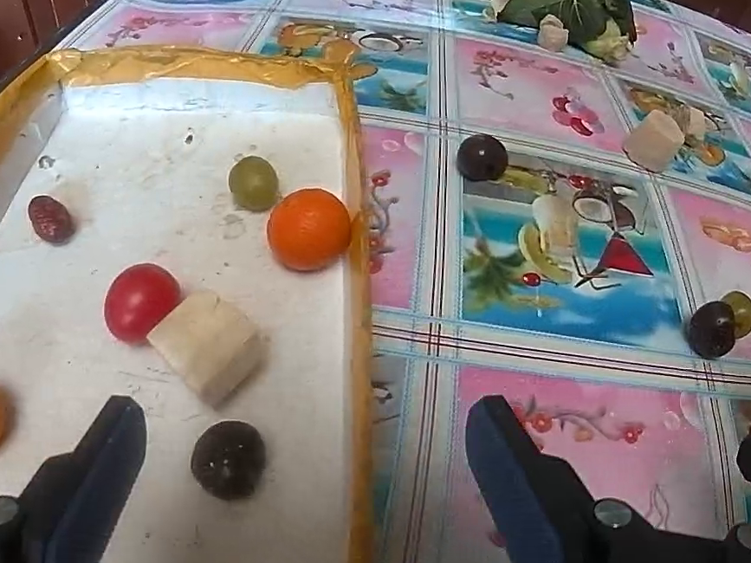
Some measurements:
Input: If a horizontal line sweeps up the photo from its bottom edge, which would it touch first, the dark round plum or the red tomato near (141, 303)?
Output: The dark round plum
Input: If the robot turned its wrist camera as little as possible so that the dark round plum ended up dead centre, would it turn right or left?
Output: Left
